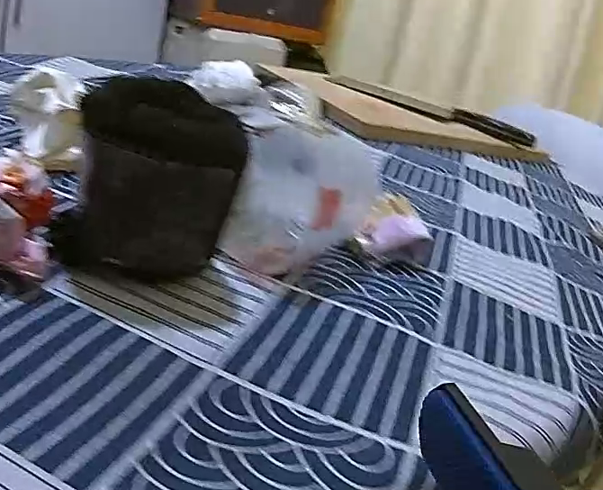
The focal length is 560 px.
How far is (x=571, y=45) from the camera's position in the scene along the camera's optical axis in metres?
1.01

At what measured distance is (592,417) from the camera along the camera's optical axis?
23.6 cm

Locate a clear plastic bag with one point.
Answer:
(304, 198)

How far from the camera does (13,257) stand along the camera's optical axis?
18.9 cm

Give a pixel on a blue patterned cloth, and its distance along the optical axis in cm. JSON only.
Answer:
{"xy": [106, 387], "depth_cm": 16.5}

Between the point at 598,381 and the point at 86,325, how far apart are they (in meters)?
0.24

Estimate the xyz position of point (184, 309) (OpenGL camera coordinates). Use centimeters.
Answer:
(-4.6, -2.6, -21.7)

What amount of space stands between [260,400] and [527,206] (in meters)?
0.40

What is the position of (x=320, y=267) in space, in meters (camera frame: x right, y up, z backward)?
(0.010, -0.011, -0.281)

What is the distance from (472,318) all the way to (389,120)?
0.36m

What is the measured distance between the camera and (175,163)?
19.1cm

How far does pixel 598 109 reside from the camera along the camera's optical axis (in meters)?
0.96

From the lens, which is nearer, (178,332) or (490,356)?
(178,332)

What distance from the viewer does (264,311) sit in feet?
0.76

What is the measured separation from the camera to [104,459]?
0.14 metres

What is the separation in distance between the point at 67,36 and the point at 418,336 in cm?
157.6

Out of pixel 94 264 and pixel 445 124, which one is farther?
pixel 445 124

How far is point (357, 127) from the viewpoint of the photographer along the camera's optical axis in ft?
1.83

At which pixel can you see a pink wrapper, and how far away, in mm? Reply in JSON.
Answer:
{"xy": [399, 230], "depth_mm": 303}

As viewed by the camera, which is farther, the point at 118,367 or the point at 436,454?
the point at 118,367

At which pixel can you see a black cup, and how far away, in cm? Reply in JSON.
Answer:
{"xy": [156, 176], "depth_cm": 19.1}
